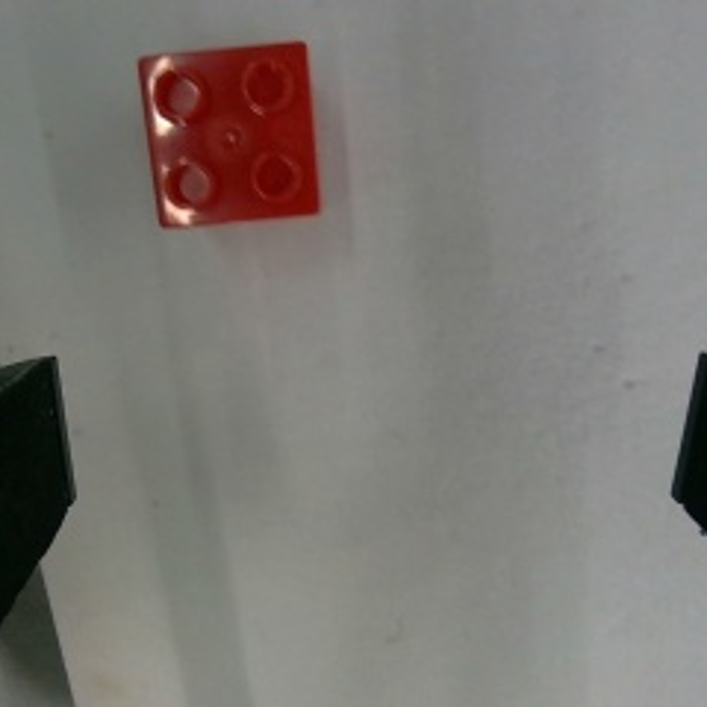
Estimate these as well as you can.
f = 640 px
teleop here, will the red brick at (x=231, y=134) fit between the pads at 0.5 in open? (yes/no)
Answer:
no
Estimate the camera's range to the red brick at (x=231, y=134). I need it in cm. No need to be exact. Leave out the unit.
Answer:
12
